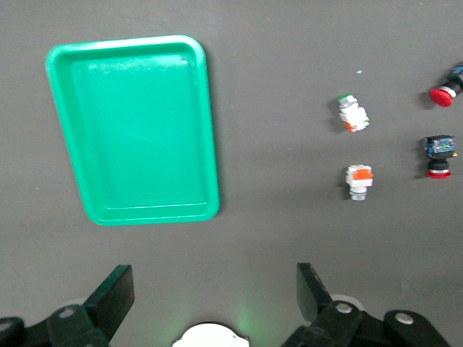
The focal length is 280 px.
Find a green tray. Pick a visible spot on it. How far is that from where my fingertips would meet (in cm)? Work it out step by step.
Where the fingertips would meet: at (216, 282), depth ≈ 16.4 cm
Green tray: at (132, 101), depth ≈ 50.0 cm
Ahead = object depth − fingertip depth = 50.0 − 16.4 = 33.6 cm
Right of the fingertips ≈ -17.0 cm
Down from the fingertips ≈ -19.7 cm
Straight-line distance = √(ahead² + right² + down²) = √(33.6² + (-17.0)² + (-19.7)²) = 42.5 cm
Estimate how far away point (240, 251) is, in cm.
60.1
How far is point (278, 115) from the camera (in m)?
0.506
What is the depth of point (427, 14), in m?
0.449
